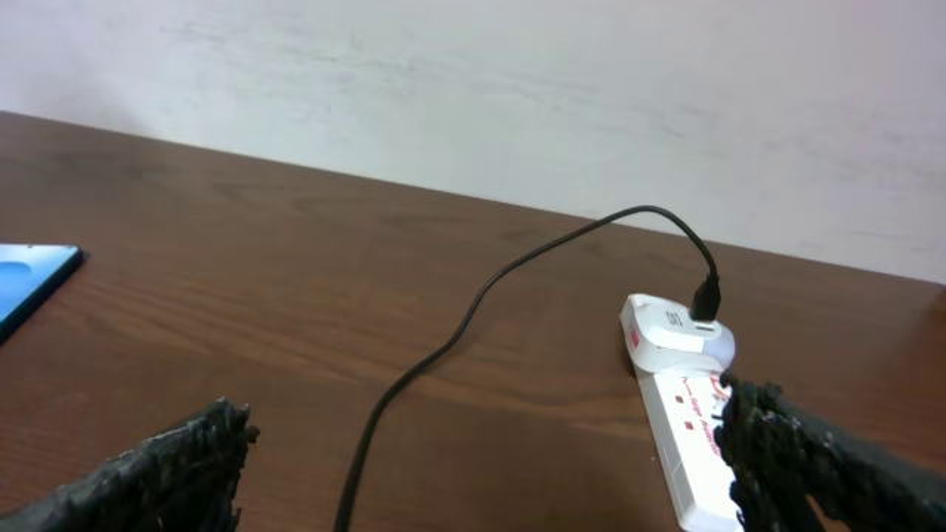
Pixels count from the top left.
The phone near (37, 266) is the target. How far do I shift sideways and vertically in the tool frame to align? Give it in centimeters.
To center the phone near (37, 266) on the tool axis, the gripper moves 33 cm to the left and 8 cm down.
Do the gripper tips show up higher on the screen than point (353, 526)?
Yes.
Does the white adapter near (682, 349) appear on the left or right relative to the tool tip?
Right!
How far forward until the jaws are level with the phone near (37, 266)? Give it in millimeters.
Close to 257 mm.
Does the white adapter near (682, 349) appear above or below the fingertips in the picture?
In the picture, the white adapter near (682, 349) is above the fingertips.
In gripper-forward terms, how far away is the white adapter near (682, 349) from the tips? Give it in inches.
The white adapter near (682, 349): 8 in.
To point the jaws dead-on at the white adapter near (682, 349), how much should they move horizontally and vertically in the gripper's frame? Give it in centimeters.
Shift 14 cm to the right and 11 cm down.
